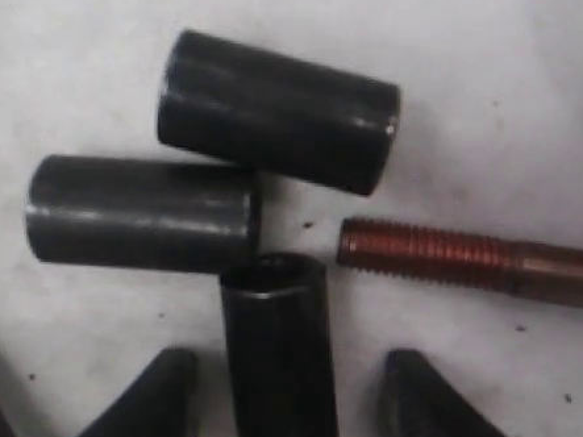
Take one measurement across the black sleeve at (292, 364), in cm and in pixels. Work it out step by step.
Actual size ≈ 1.7 cm
Edges: (229, 369), (332, 361)
Size in pixels = √((332 − 229)² + (369 − 361)²) = 103 px
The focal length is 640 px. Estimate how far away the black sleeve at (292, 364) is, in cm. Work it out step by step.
Distance from the camera = focal length × actual size ÷ size in pixels = 640 × 1.7 ÷ 103 = 10.6 cm
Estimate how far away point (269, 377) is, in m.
0.10
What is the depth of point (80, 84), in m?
0.11
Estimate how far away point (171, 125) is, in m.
0.09
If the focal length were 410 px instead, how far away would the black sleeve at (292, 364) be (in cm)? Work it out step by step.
Distance from the camera = focal length × actual size ÷ size in pixels = 410 × 1.7 ÷ 103 = 6.8 cm
